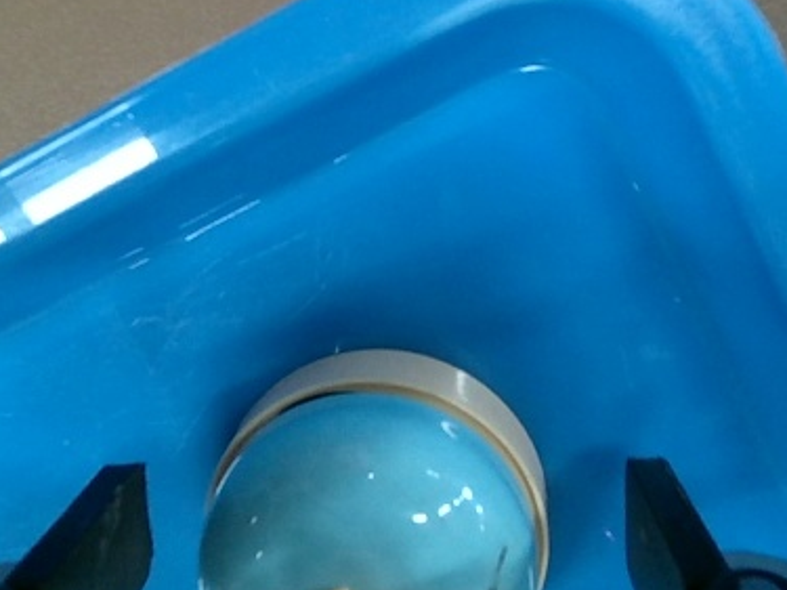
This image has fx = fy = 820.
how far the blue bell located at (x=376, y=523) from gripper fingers 3.9 centimeters
